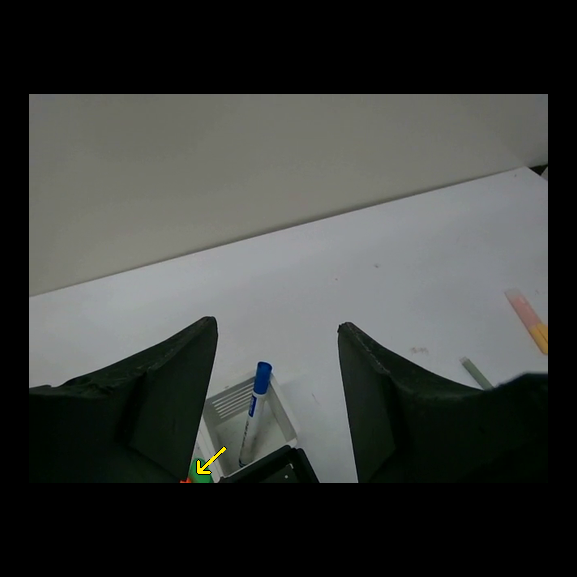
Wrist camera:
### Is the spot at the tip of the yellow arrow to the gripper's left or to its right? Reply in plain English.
From what I can see, left.

